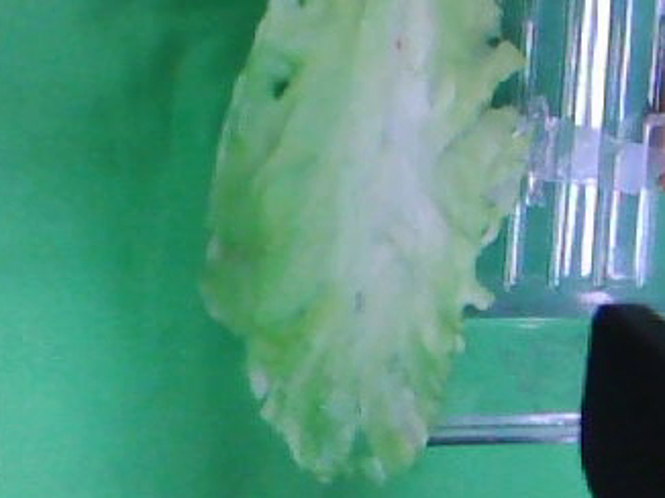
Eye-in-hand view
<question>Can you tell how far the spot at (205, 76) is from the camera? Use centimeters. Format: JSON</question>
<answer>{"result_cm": 22.2}</answer>
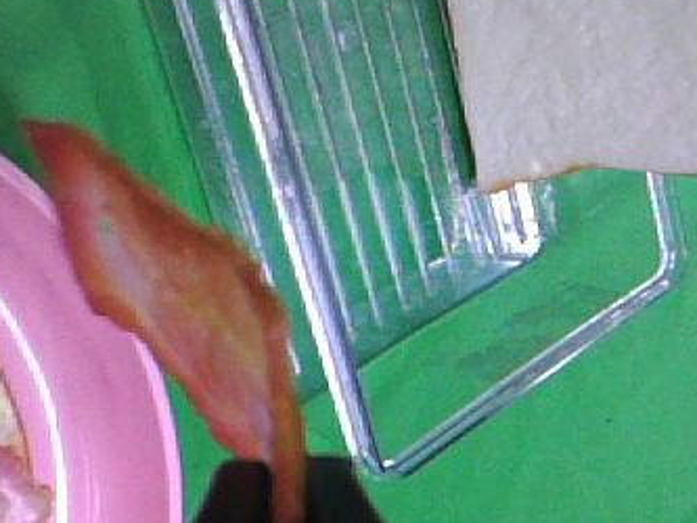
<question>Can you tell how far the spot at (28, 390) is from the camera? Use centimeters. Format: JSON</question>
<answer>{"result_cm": 22.7}</answer>
